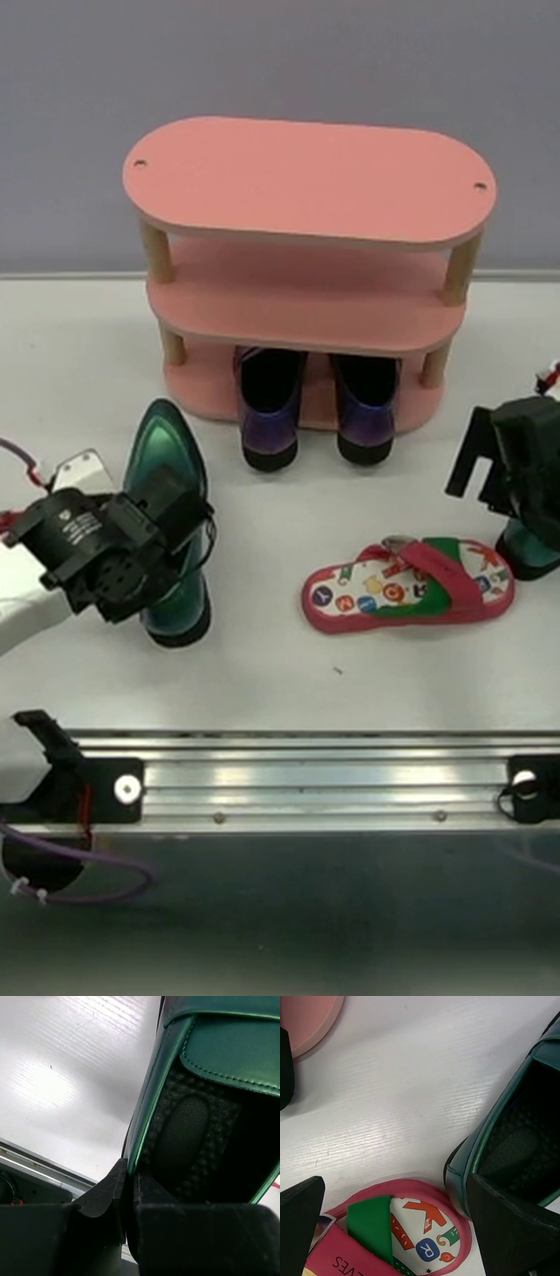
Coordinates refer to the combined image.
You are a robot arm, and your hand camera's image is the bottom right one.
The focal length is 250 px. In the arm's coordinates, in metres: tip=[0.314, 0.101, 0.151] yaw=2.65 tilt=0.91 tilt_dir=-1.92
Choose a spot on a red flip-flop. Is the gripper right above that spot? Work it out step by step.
Red flip-flop: at (408, 1241)
Where the gripper would land: (418, 1168)
Offset right in the image ≈ -0.007 m
Offset up in the image ≈ -0.069 m
Image right, in the arm's axes = (cos(yaw), sin(yaw)) = (cos(2.65), sin(2.65)) = (-0.882, 0.472)
Image up, in the arm's axes = (-sin(yaw), cos(yaw)) = (-0.472, -0.882)
Move = offset right · image right + offset up · image up = -0.007 · (-0.882, 0.472) + (-0.069) · (-0.472, -0.882) = (0.039, 0.058) m
Target = tip + move = (0.314, 0.101) + (0.039, 0.058) = (0.353, 0.159) m
Length of the move = √(0.039² + 0.058²) = 0.070 m
Lined up (within 0.02 m)? 0.070 ≥ 0.02, so no
